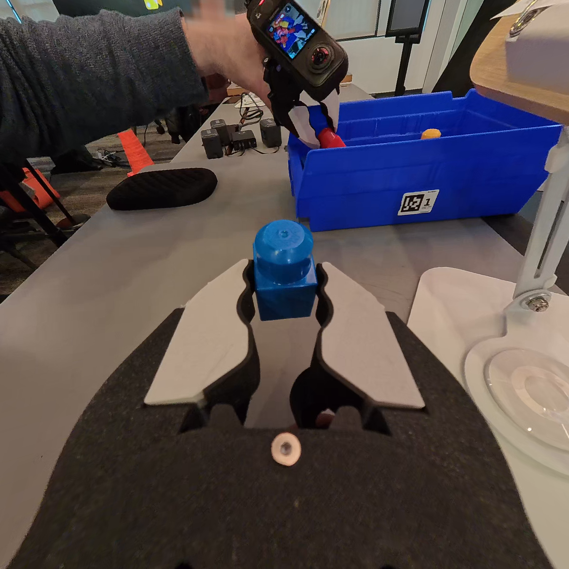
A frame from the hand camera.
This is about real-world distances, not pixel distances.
How far off is the spot at pixel (567, 566) from the spot at pixel (210, 272)? Roughly is fine.
Answer:
About 31 cm
Is the spot at pixel (192, 82) more in the foreground than the spot at pixel (414, 473)? True or false?
Answer:
False
What's the depth to the spot at pixel (210, 272)? Roughly is fine.
Answer:
About 28 cm
Range to the spot at pixel (567, 566)? Roughly is fine.
Answer:
About 11 cm
If I'm looking through this camera, how far away is the spot at pixel (134, 40)? Roughly is fine.
Answer:
About 28 cm
Could you estimate how far the spot at pixel (142, 521) is from the camera? Roughly is fine.
Answer:
About 4 cm
what is distance between the spot at pixel (335, 303) and the spot at pixel (192, 82)
Roughly is fine.
Answer:
About 38 cm
